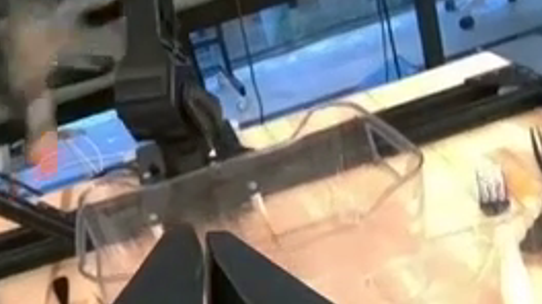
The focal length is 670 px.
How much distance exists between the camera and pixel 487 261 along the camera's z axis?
53.3 centimetres

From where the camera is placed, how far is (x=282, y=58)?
3.705 metres

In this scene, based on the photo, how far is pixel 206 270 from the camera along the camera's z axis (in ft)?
0.295

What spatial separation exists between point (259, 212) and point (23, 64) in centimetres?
33.9

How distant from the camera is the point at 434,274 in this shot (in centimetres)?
53.3

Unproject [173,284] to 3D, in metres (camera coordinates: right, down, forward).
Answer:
(-0.012, 0.016, 0.081)

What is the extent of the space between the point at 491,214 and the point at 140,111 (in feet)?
1.029

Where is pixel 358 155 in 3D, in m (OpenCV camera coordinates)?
(0.084, 0.003, 0.707)

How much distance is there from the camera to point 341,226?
61.9 centimetres

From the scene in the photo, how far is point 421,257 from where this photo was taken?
0.553 meters

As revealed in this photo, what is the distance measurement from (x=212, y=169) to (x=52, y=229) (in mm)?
181

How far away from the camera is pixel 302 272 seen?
570 millimetres

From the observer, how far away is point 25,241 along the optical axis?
0.704 m

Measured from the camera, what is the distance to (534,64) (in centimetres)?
297.4

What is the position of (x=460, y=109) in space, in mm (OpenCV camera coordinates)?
(195, -45, 750)
